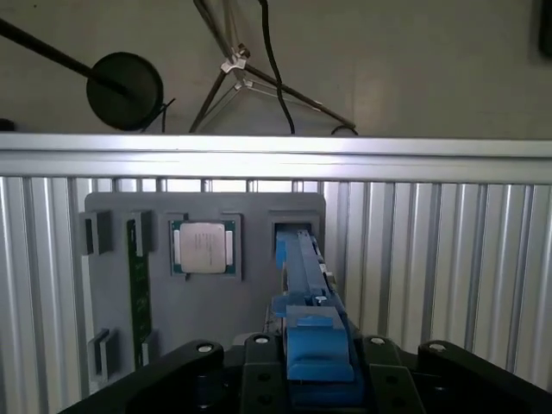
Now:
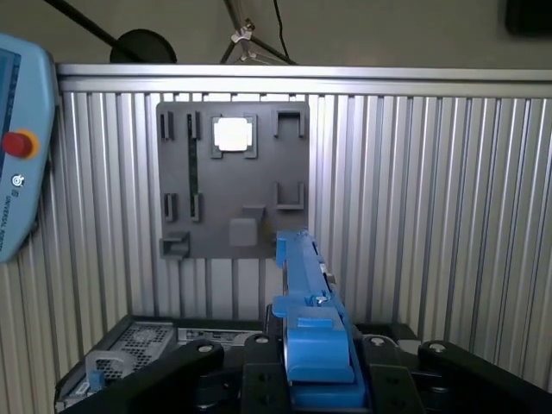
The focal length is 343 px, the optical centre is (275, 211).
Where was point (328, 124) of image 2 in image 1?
[353, 227]
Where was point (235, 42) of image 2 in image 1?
[227, 72]
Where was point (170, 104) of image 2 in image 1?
[107, 197]
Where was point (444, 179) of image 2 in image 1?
[534, 311]
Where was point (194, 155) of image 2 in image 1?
[143, 278]
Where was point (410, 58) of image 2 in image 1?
[430, 86]
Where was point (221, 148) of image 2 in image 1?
[184, 269]
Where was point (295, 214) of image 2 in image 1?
hidden
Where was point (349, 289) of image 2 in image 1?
out of view
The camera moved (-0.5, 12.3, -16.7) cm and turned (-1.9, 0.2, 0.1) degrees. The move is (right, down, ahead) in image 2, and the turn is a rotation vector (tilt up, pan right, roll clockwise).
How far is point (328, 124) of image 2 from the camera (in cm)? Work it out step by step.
Same point in image 1: (353, 227)
Lens distortion: small
Corrected for the turn = (353, 227) rotated by (1.9, -0.2, -0.1) degrees = (352, 215)
Parallax in y = 215 - 124 = 91 px
Pixels from centre = 215 - 211 = 4 px
Depth = (focal length * move down - pixels from centre * move ahead) / parallax = (343 * 12.3 - 4 * (-16.7)) / 91 = (4218.9 - (-66.8)) / 91 = 4285.7 / 91 = 47.1 cm
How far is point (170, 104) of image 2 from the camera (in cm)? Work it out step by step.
Same point in image 1: (107, 197)
Lens distortion: small
Corrected for the turn = (107, 197) rotated by (1.9, -0.2, -0.1) degrees = (105, 186)
Parallax in y = 186 - 104 = 82 px
Pixels from centre = 186 - 211 = -25 px
Depth = (focal length * move down - pixels from centre * move ahead) / parallax = (343 * 12.3 - (-25) * (-16.7)) / 82 = (4218.9 - 417.5) / 82 = 3801.4 / 82 = 46.4 cm
